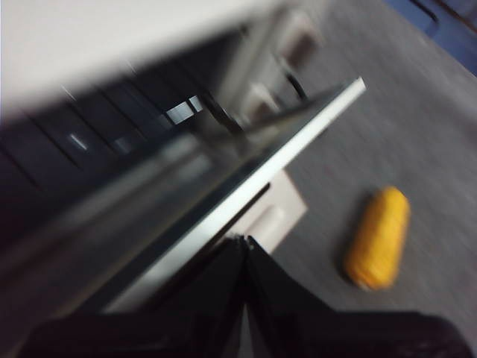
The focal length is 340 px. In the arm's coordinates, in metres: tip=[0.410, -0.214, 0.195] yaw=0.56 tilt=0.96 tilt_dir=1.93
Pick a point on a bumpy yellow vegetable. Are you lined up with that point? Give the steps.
Bumpy yellow vegetable: at (373, 257)
Going straight down, the gripper lands at: (184, 335)
Error right in the picture ≈ 0.171 m
Error up in the picture ≈ 0.071 m
Picture right, in the arm's axes = (cos(yaw), sin(yaw)) = (cos(0.56), sin(0.56)) = (0.847, 0.531)
Picture up, in the arm's axes = (-sin(yaw), cos(yaw)) = (-0.531, 0.847)
Move = error right × picture right + error up × picture up = 0.171 × (0.847, 0.531) + 0.071 × (-0.531, 0.847) = (0.107, 0.151) m
Target = tip + move = (0.410, -0.214) + (0.107, 0.151) = (0.517, -0.063) m
Distance to move = √(0.107² + 0.151²) = 0.185 m
Lined up (within 0.02 m)? 0.185 ≥ 0.02, so no
